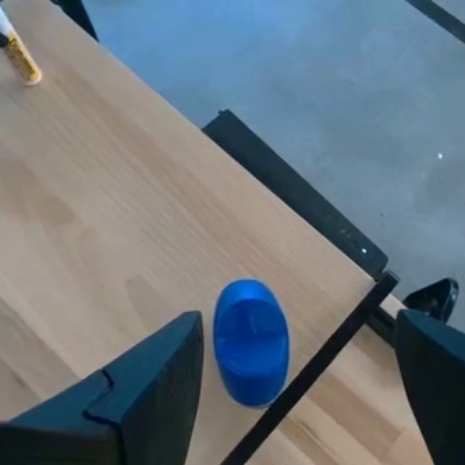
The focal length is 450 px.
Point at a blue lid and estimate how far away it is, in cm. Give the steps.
Location: (254, 341)
Edge pixels: (213, 348), (288, 338)
Size in the image = sqrt((288 - 213)^2 + (348 - 338)^2) = 76 px
True size: about 4.0 cm
Distance = focal length * true size / size in the image = 450 * 4.0 / 76 = 23.7 cm
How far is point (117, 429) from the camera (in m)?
0.06
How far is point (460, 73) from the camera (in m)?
1.64
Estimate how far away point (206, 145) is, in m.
0.36
